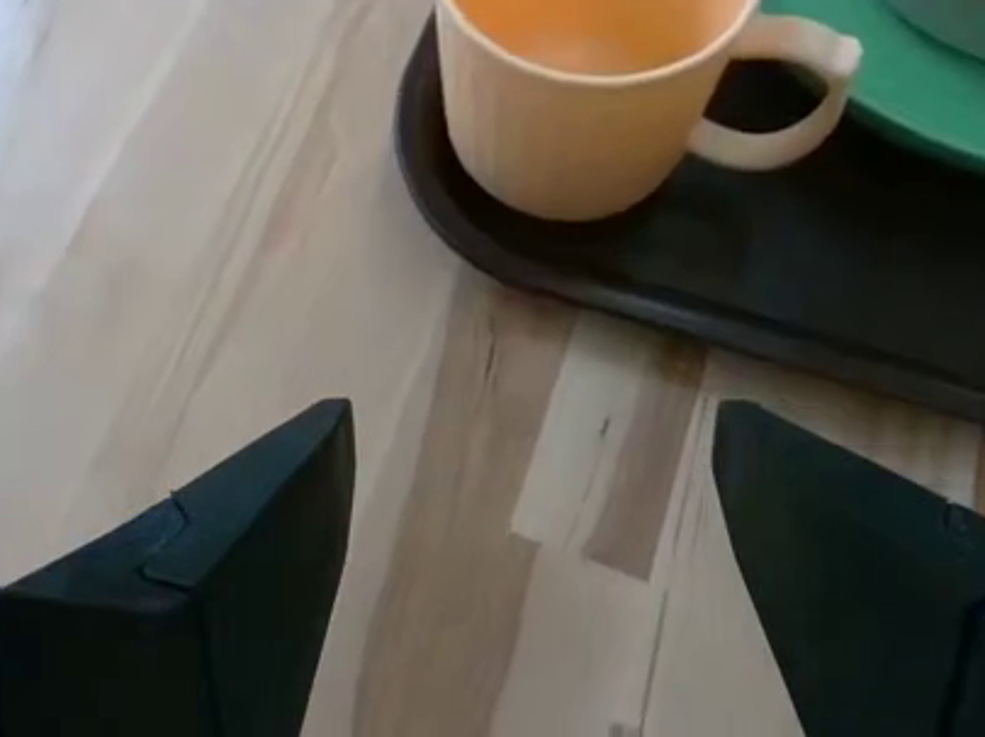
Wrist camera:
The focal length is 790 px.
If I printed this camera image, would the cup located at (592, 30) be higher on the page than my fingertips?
Yes.
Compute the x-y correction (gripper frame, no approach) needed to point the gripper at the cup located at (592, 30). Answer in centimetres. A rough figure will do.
You'd move 3 centimetres to the right and 5 centimetres up.
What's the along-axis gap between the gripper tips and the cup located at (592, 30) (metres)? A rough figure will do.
Around 0.19 metres forward.
